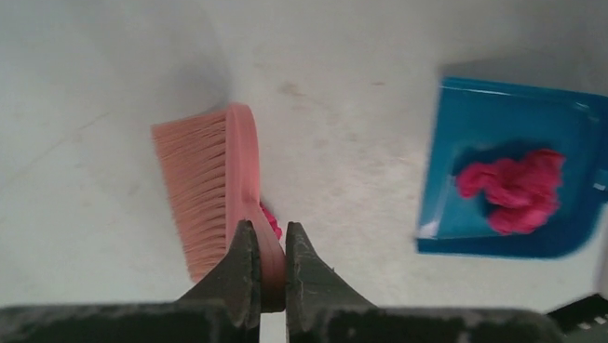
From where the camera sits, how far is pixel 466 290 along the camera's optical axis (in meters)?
0.323

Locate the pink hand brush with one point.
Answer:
[208,183]

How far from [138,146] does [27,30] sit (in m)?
0.088

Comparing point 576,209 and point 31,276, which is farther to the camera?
point 576,209

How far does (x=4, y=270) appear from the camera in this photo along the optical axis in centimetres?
27.6

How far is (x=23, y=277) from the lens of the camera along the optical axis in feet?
0.917

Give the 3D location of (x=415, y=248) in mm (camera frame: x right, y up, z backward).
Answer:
(83, -58, -303)

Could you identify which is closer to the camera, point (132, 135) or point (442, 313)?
point (442, 313)

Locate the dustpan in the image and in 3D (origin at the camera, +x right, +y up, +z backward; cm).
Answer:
(530, 143), at (15.3, 1.9, -27.9)

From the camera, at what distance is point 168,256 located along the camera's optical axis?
0.933 feet

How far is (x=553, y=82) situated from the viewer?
264 millimetres

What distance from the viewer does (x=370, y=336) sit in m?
0.033

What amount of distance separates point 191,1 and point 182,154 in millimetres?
90

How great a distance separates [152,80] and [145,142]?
0.132 ft

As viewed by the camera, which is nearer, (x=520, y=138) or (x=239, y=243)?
(x=239, y=243)

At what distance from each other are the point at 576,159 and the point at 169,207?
0.932 ft

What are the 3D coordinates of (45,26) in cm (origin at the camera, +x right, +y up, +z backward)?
(-14.7, 8.3, -22.0)

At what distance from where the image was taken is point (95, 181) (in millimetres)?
258

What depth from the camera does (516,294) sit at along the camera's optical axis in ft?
1.082
